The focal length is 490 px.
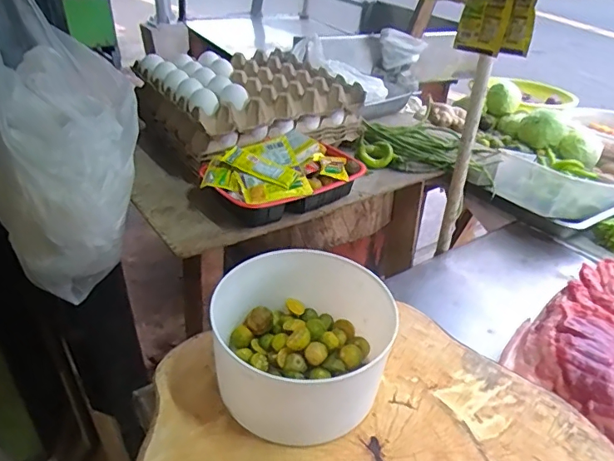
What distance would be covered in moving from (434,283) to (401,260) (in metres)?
0.142

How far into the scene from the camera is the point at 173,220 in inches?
25.35

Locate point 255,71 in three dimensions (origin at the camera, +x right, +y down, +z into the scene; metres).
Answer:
(-0.092, -0.281, 0.874)

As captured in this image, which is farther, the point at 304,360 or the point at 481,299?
the point at 481,299

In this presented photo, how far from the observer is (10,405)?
111.1 centimetres

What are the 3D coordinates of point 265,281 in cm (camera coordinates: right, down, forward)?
(-4.3, 5.3, 51.4)

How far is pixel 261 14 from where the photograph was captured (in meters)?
2.075

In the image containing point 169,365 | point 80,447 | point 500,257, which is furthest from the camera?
point 80,447

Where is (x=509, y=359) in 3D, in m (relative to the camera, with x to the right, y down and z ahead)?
(0.259, 0.165, 0.629)

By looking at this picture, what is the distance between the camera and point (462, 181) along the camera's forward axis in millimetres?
792

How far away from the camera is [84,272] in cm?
64.5

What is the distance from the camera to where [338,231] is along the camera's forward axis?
2.641 feet

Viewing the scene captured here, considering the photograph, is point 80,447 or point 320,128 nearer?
point 320,128

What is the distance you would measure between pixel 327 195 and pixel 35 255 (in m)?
0.382

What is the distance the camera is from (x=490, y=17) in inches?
25.46

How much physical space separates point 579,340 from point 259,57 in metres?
0.716

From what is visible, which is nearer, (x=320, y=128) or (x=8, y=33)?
(x=8, y=33)

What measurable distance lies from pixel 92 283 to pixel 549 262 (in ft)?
2.397

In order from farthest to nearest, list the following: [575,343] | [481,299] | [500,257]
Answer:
[500,257] > [481,299] > [575,343]

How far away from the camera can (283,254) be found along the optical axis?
50.6 cm

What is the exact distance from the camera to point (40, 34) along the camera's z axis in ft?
2.140

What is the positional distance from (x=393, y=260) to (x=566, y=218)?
318 mm

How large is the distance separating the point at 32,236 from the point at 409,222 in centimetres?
59.7
